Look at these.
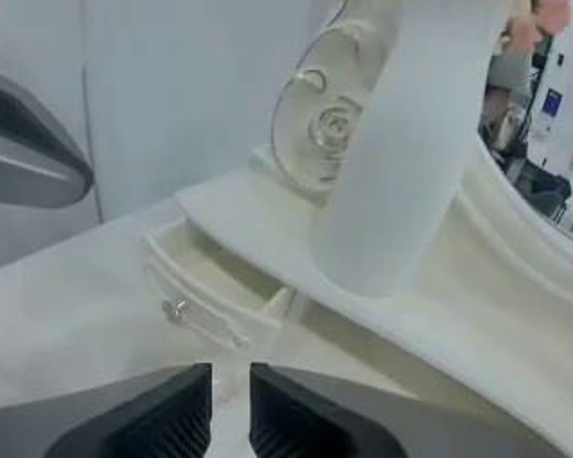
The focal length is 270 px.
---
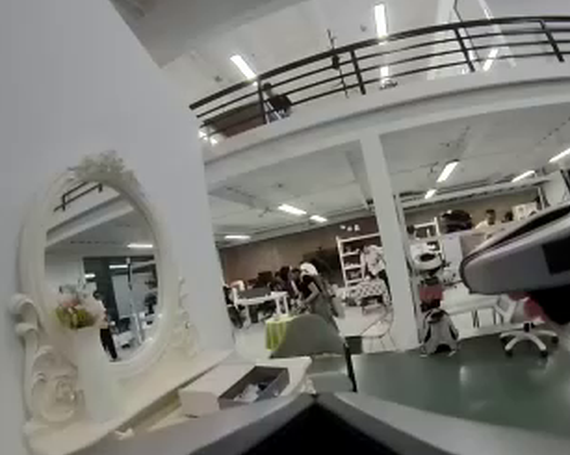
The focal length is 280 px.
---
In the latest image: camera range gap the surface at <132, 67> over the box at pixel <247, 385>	24.4 centimetres.
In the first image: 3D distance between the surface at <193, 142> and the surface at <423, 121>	41.0 centimetres.
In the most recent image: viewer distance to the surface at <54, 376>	53.4 centimetres.
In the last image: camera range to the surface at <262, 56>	410.8 centimetres.
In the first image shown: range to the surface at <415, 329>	21.2 centimetres.
